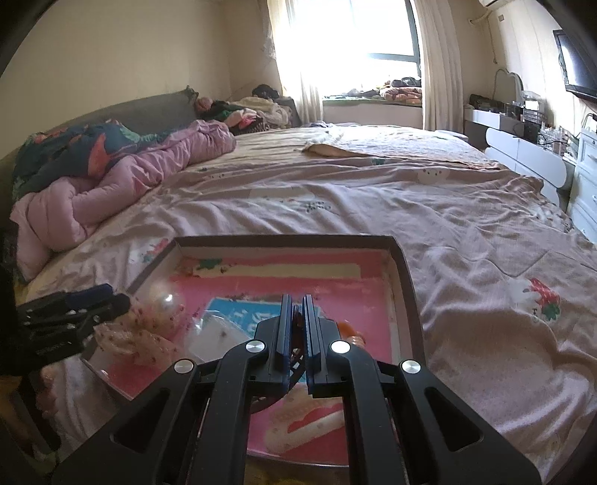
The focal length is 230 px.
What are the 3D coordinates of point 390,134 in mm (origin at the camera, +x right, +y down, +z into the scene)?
(524, -612, 1085)

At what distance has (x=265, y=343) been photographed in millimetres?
79

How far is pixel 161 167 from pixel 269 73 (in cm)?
231.7

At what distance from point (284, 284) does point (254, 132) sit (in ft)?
6.500

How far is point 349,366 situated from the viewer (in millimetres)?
67

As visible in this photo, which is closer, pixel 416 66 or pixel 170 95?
pixel 170 95

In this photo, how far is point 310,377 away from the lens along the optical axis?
6.9 centimetres

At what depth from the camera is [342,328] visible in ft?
0.582

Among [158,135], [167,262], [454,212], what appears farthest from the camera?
[158,135]

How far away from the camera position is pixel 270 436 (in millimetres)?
104

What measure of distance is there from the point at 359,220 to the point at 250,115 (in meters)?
1.973

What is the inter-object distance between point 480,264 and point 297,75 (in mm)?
2756

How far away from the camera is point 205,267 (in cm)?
29.9

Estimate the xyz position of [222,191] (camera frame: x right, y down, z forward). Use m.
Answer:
(-0.182, -0.132, 0.535)

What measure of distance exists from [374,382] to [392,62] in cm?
347.3

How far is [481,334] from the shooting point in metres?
0.146

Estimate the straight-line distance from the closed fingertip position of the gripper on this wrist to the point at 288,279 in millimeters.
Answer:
133

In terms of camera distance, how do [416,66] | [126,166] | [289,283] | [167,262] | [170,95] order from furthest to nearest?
[416,66], [170,95], [126,166], [167,262], [289,283]

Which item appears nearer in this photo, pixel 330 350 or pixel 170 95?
pixel 330 350

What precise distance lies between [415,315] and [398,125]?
275.7 centimetres

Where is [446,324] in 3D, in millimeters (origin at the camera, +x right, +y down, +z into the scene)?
(137, 72, 168)

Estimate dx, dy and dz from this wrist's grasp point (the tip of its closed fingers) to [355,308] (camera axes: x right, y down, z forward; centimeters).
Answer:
(5.7, 2.6, 8.6)

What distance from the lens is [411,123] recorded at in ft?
7.049

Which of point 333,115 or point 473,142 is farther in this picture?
point 333,115

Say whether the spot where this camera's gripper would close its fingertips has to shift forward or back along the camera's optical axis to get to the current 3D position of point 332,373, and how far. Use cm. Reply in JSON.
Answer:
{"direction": "back", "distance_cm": 6.1}

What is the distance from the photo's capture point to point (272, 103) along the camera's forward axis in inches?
83.71

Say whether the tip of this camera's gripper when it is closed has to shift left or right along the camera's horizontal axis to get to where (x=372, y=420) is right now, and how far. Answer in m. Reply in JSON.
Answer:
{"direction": "right", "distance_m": 0.019}
